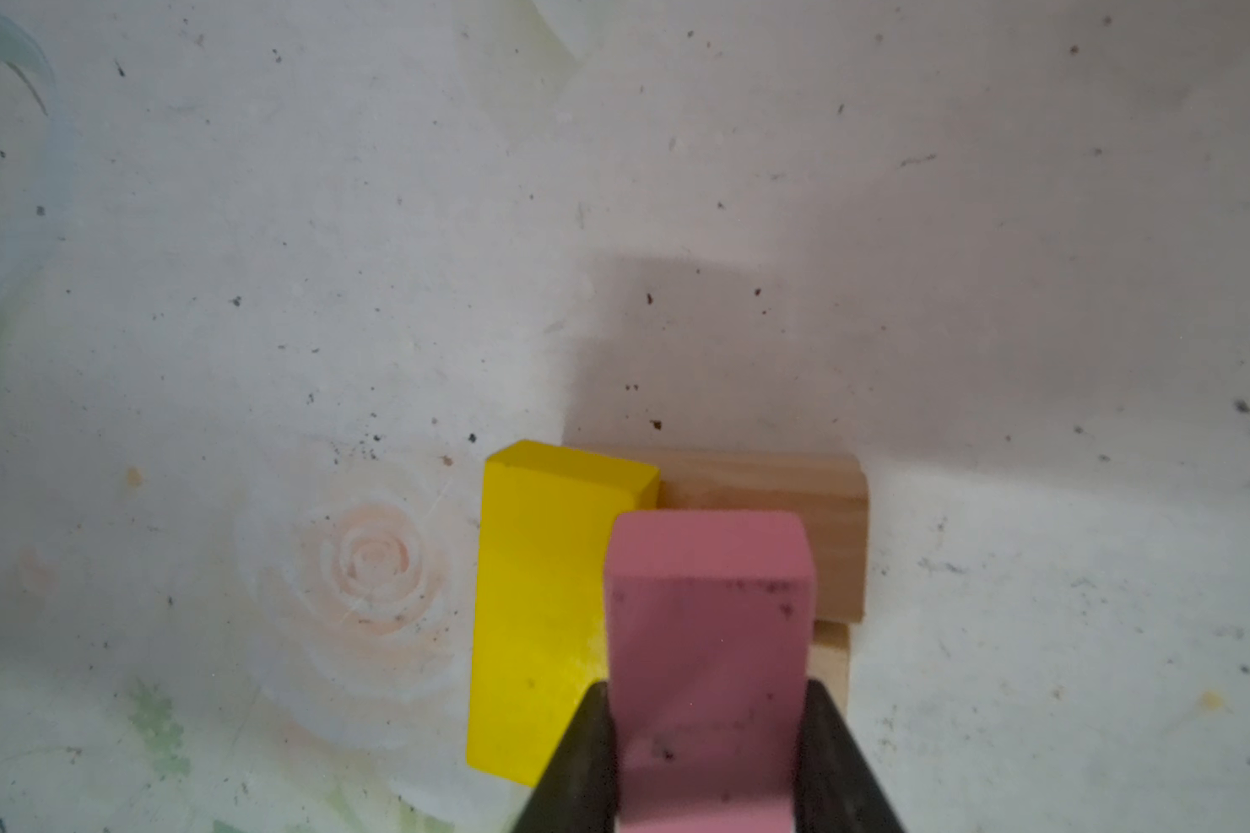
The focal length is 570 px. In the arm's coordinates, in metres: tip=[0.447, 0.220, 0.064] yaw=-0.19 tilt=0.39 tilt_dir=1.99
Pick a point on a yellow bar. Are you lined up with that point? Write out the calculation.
Yellow bar: at (538, 598)
Going straight down, the gripper lands at: (700, 713)
Error right in the picture ≈ -0.033 m
Error up in the picture ≈ 0.012 m
Picture right, in the arm's axes = (cos(yaw), sin(yaw)) = (cos(-0.19), sin(-0.19)) = (0.982, -0.189)
Picture up, in the arm's axes = (-sin(yaw), cos(yaw)) = (0.189, 0.982)
Move = error right × picture right + error up × picture up = -0.033 × (0.982, -0.189) + 0.012 × (0.189, 0.982) = (-0.030, 0.018) m
Target = tip + move = (0.447, 0.220) + (-0.030, 0.018) = (0.417, 0.238) m
Length of the move = √((-0.030)² + 0.018²) = 0.035 m
Lined up (within 0.02 m)? 0.035 ≥ 0.02, so no
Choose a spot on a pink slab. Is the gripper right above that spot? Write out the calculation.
Pink slab: at (710, 643)
Going straight down, the gripper lands at: (700, 713)
Error right in the picture ≈ 0.005 m
Error up in the picture ≈ 0.020 m
Picture right, in the arm's axes = (cos(yaw), sin(yaw)) = (cos(-0.19), sin(-0.19)) = (0.982, -0.189)
Picture up, in the arm's axes = (-sin(yaw), cos(yaw)) = (0.189, 0.982)
Move = error right × picture right + error up × picture up = 0.005 × (0.982, -0.189) + 0.020 × (0.189, 0.982) = (0.009, 0.019) m
Target = tip + move = (0.447, 0.220) + (0.009, 0.019) = (0.456, 0.239) m
Length of the move = √(0.009² + 0.019²) = 0.021 m
Lined up (within 0.02 m)? 0.021 ≥ 0.02, so no
